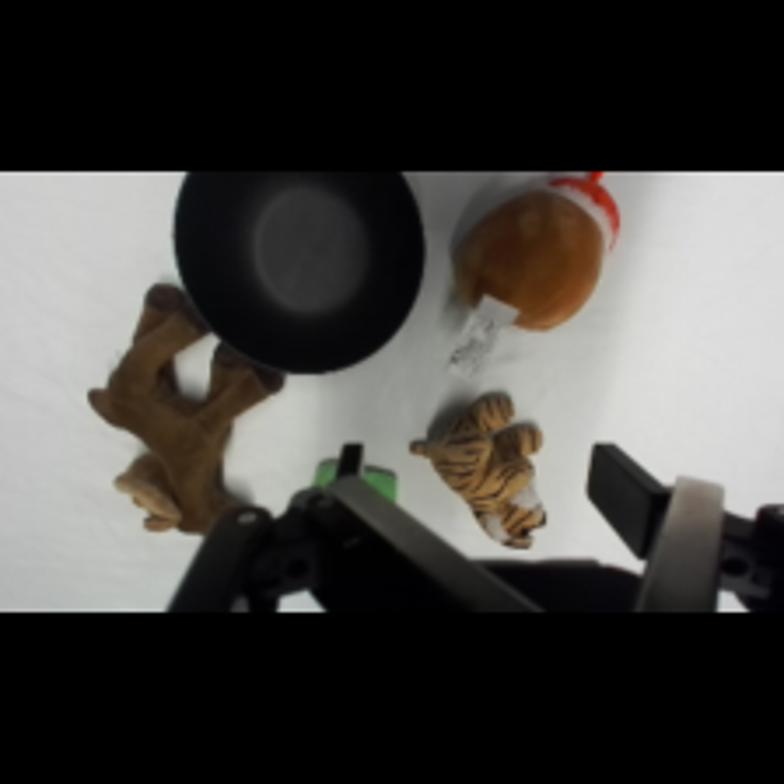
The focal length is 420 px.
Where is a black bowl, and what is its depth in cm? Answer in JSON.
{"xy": [302, 264], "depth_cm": 35.3}
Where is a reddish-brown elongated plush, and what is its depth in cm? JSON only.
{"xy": [176, 421], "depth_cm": 35.2}
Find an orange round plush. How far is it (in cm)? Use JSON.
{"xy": [530, 260], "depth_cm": 28.8}
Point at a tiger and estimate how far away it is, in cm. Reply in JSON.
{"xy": [491, 463], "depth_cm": 37.1}
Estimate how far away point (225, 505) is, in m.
0.395
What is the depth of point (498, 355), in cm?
38.7
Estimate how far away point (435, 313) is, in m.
0.372
